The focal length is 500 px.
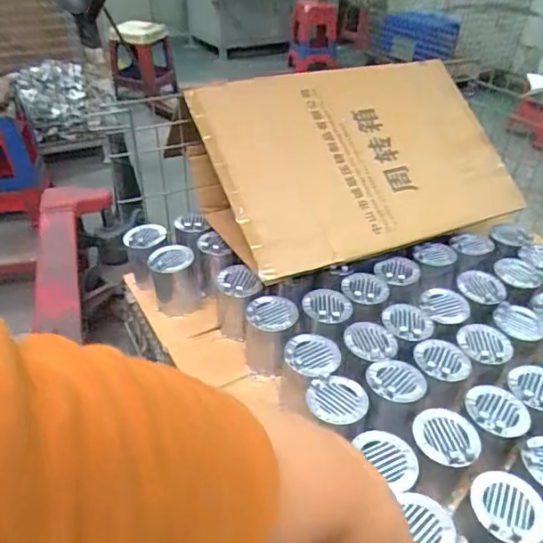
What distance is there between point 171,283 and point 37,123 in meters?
2.054

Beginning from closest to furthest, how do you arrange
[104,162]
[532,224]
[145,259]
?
[145,259] < [532,224] < [104,162]

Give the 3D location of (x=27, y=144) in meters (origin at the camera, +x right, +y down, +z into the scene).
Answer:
(-0.992, -0.515, 2.020)

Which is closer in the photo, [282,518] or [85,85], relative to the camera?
[282,518]

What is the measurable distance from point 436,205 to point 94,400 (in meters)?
1.027

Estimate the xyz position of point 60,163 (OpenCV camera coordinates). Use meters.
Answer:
(-1.124, -0.577, 2.657)

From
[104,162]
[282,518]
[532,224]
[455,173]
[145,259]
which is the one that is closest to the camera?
[282,518]

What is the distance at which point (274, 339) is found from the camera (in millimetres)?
831

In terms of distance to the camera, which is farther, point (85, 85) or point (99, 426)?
point (85, 85)

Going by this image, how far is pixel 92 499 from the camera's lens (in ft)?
0.547

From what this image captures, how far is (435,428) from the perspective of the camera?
2.228 feet

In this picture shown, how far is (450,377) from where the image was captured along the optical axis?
0.745 meters

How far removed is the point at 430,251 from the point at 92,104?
213.5cm

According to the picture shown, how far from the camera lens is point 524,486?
0.613m

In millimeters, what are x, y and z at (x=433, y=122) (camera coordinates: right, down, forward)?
(357, -328, 1094)

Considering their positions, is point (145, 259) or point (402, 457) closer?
point (402, 457)

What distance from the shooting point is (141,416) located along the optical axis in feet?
0.646

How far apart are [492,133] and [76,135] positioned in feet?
6.809

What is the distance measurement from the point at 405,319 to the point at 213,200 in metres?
0.479

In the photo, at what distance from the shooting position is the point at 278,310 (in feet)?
2.763

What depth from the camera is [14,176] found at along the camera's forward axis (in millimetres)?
2101

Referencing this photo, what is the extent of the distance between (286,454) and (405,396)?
440 millimetres

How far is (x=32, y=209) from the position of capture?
2029 mm
